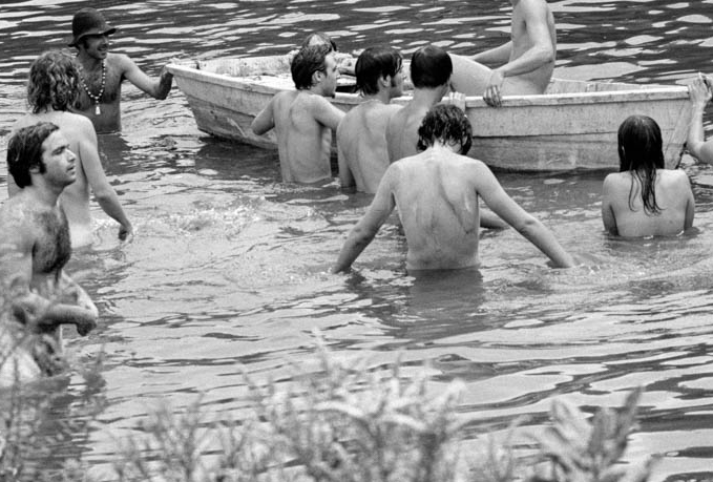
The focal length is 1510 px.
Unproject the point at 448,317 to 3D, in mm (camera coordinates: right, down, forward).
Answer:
(549, 456, 8990)

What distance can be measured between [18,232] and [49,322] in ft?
1.74

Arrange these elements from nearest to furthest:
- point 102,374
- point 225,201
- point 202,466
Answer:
point 202,466
point 102,374
point 225,201

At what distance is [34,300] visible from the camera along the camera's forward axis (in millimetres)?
7696

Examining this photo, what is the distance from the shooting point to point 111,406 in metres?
7.91

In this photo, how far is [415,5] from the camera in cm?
1736

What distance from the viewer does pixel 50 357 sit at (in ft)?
17.4

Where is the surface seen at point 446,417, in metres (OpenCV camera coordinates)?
(0.22, 0.43, 3.67)

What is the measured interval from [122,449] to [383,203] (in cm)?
547

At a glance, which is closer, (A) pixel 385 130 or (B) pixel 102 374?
(B) pixel 102 374

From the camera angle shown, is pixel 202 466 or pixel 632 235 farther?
pixel 632 235

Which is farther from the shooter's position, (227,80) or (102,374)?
(227,80)

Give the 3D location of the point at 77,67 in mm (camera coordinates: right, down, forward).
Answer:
(-2048, -1271, 11182)

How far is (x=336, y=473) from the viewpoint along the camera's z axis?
3734 millimetres

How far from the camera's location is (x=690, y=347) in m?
7.95

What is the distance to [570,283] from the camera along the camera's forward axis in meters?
9.28

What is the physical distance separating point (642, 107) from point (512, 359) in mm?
3857

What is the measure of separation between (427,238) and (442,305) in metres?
0.61

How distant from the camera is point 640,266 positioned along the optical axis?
9521mm

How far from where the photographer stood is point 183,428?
411 centimetres

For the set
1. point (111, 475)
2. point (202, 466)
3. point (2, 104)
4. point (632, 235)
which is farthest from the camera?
point (2, 104)

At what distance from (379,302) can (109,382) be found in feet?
6.18

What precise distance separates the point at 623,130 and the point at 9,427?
6.33 m
